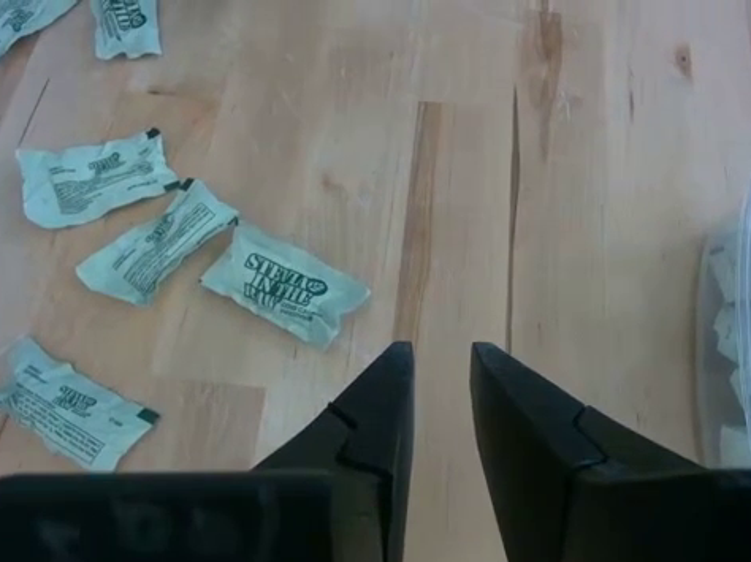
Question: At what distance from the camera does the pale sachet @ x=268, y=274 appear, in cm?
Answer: 19.6 cm.

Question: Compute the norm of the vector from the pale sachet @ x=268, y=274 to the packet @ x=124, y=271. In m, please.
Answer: 0.055 m.

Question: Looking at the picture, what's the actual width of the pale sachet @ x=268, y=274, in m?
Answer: 0.029 m.

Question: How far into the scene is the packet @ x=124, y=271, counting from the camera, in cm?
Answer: 19.5 cm.

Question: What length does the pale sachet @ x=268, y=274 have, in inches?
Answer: 2.0 in.

